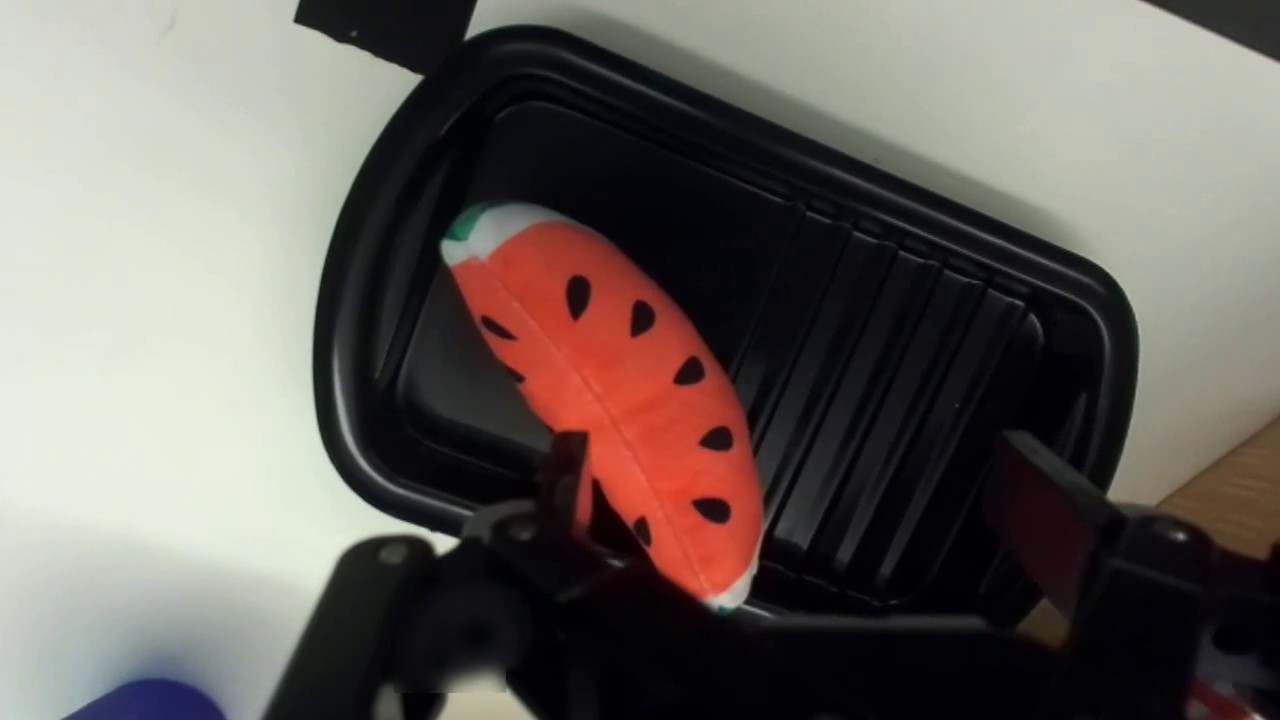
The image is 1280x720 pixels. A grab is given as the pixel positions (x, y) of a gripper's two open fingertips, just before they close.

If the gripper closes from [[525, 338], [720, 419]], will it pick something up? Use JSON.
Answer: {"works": false, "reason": "too_narrow"}

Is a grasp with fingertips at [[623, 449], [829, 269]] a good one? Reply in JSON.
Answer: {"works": false, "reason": "finger_hits_object"}

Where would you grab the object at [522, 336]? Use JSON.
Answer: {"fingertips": [[537, 456], [722, 306]]}

